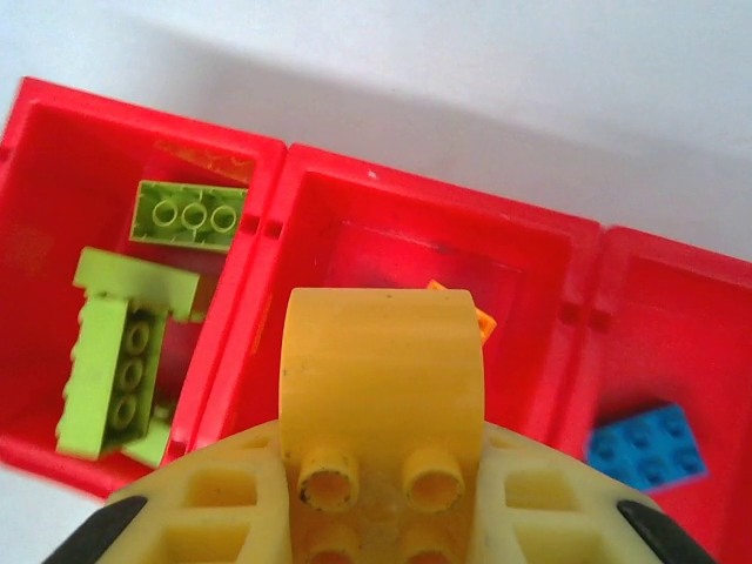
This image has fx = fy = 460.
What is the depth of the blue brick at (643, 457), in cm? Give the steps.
Physical size ~ 3.1 cm
Endpoints: (630, 418), (654, 488)
Apparent size = sqrt((654 - 630)**2 + (488 - 418)**2) = 74 px
Depth = focal length * physical size / apparent size = 460 * 3.1 / 74 = 19.3 cm
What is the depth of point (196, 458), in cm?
7.3
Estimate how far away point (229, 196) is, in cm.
23.9
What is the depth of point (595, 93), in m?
0.246
